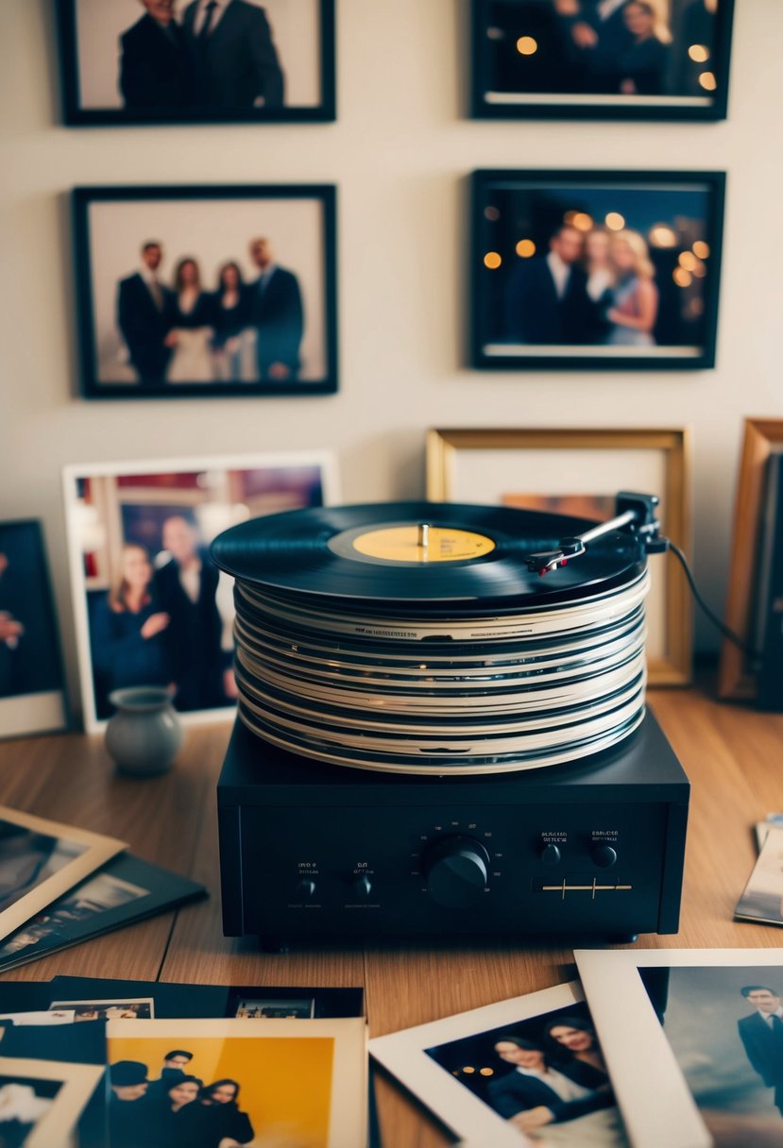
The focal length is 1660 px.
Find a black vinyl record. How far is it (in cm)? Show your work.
Position in the image: (425, 557)
Edges: (212, 550), (642, 564)
Apparent span = sqrt((642 - 212)^2 + (564 - 550)^2) = 430 px
Actual span ≈ 28.6 cm
Depth = focal length * actual span / apparent span = 1660 * 28.6 / 430 = 110.4 cm
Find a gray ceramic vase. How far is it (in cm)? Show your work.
Position in the image: (143, 730)
Edges: (142, 685), (144, 776)
Apparent span = sqrt((144 - 142)^2 + (776 - 685)^2) = 91 px
Actual span ≈ 6.9 cm
Depth = focal length * actual span / apparent span = 1660 * 6.9 / 91 = 125.9 cm
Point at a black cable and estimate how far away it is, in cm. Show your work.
Position in the image: (708, 611)
Edges: (667, 540), (751, 659)
Apparent span = sqrt((751 - 667)^2 + (659 - 540)^2) = 146 px
Actual span ≈ 12.1 cm
Depth = focal length * actual span / apparent span = 1660 * 12.1 / 146 = 137.6 cm
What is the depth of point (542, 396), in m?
1.409
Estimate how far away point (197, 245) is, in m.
1.353
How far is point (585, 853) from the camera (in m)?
1.043
